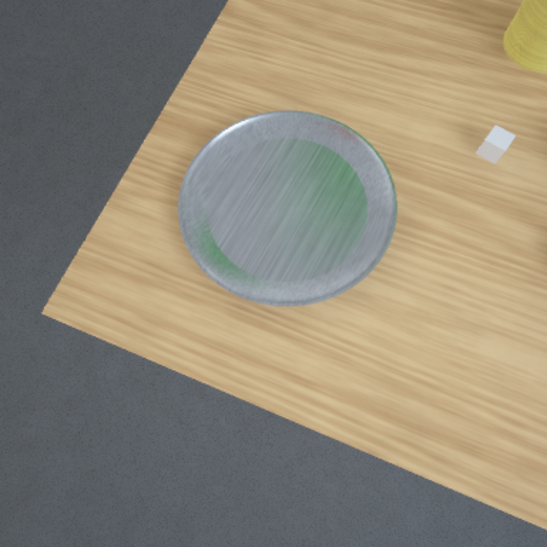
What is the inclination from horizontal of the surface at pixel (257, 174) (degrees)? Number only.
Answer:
0
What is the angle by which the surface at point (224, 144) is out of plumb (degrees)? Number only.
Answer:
65
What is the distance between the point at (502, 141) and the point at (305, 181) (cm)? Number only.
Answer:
18.2
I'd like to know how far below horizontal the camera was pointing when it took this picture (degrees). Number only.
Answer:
71
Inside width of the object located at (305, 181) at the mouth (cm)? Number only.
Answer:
19.1
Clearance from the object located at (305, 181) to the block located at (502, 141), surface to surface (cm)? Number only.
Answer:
9.2
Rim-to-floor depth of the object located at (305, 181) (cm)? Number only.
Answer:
1.0
